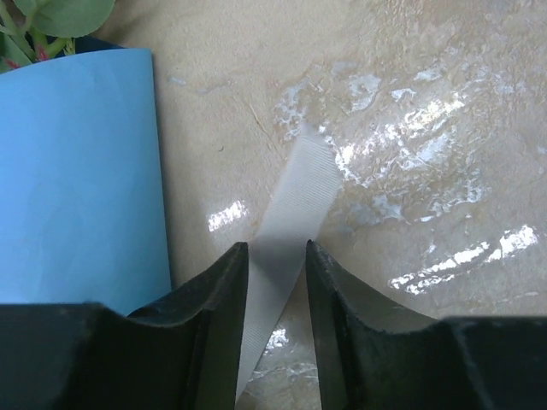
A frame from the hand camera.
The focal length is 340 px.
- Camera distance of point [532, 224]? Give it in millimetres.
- From the viewpoint of this photo, point [532, 224] is 133 millimetres away.
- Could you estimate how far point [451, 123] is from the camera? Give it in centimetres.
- From where the picture was taken, point [451, 123] is about 13.8 centimetres away.
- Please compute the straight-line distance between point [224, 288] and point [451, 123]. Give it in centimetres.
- Point [451, 123] lies at a distance from point [224, 288] of about 11.2 centimetres.
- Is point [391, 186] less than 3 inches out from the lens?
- no
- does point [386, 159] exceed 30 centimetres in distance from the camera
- no
